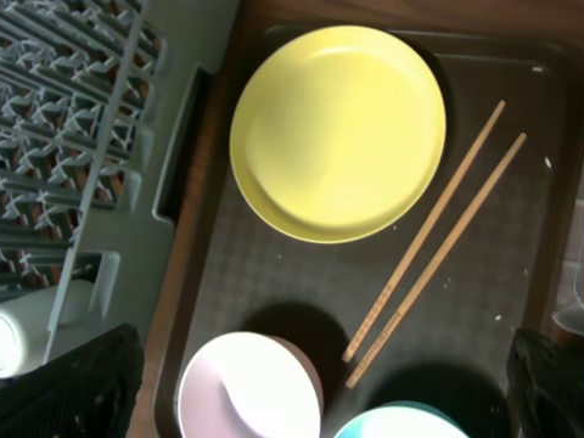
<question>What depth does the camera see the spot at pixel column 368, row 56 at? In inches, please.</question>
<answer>13.3 inches</answer>
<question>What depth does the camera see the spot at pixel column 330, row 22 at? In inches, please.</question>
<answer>14.2 inches</answer>
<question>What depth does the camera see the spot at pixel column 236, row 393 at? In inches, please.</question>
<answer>13.9 inches</answer>
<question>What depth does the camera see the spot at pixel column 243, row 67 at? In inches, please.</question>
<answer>15.3 inches</answer>
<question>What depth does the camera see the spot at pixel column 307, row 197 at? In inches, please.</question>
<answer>13.7 inches</answer>
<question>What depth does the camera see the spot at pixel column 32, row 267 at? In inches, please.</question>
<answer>17.1 inches</answer>
